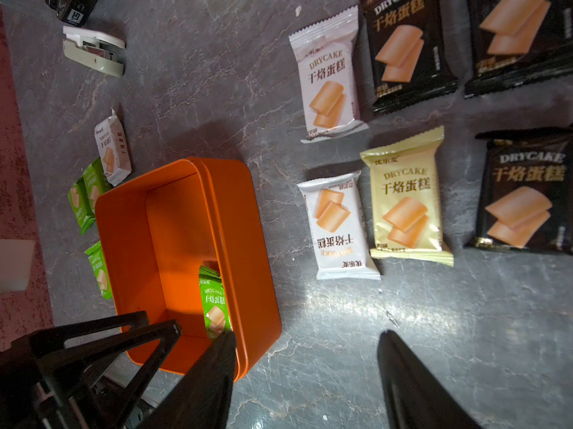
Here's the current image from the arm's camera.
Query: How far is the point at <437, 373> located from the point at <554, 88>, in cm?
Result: Roughly 19.5 centimeters.
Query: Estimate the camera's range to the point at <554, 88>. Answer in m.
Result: Close to 0.127 meters.
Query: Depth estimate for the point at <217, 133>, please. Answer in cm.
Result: It's about 26.6 centimeters away.
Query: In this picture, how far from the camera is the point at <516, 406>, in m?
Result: It's about 0.156 meters away.
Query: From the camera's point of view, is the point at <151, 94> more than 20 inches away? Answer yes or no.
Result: no
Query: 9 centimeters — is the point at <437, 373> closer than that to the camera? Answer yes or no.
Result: no
